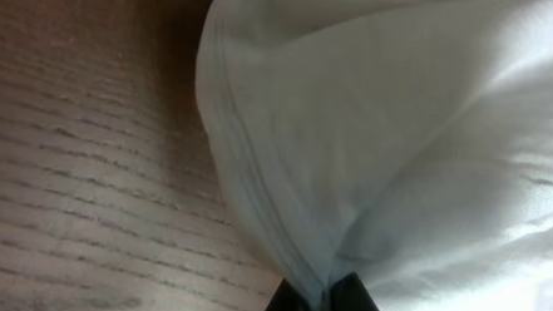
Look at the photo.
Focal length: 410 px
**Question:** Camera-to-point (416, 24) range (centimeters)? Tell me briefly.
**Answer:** It's about 14.0 centimeters away.

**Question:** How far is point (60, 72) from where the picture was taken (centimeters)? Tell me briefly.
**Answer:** Its depth is about 13.8 centimeters.

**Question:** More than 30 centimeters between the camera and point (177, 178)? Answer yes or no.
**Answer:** no

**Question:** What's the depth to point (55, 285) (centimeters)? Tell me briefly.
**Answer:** Roughly 15.4 centimeters.

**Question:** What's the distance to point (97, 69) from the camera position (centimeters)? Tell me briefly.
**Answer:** 14.0 centimeters.

